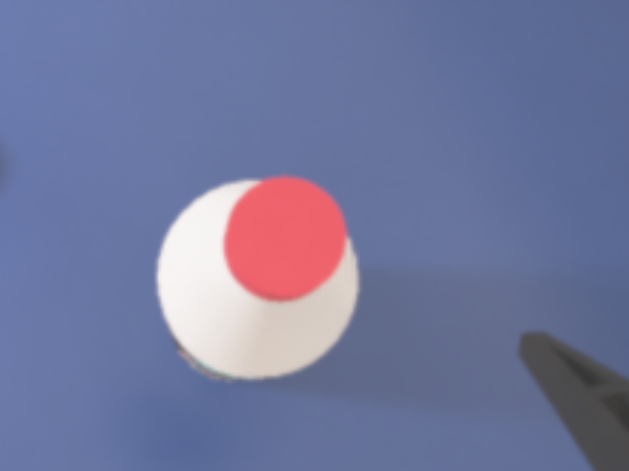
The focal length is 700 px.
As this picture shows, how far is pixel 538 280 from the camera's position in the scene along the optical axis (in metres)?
0.418

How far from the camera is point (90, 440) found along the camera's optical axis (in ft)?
1.158

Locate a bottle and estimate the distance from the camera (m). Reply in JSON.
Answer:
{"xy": [271, 259], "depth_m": 0.170}

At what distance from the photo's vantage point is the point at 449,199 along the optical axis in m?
0.419

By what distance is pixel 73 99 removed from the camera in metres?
0.391

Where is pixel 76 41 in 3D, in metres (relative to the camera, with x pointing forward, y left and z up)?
(0.398, 0.146, 0.117)

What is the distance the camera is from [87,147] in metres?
0.386

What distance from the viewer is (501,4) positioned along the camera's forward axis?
1.503ft

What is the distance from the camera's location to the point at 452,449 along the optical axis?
0.386 metres

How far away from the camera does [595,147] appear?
44.6cm
